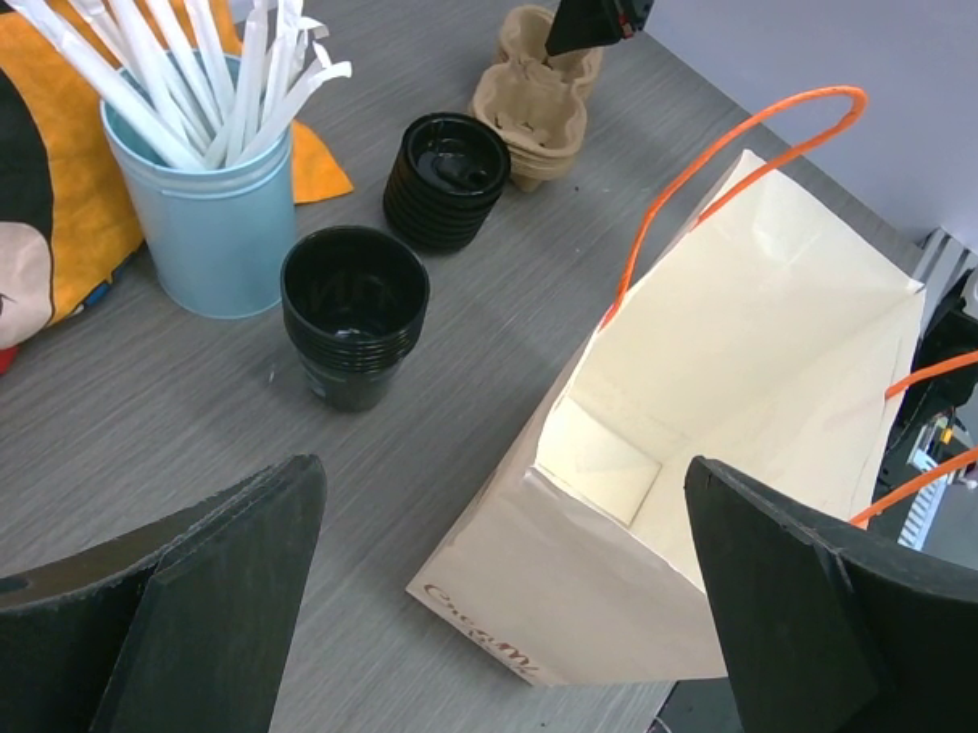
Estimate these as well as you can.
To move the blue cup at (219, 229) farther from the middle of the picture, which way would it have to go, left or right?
left
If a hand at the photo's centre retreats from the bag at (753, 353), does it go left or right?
left
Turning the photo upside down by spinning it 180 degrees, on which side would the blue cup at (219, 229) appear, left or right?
right
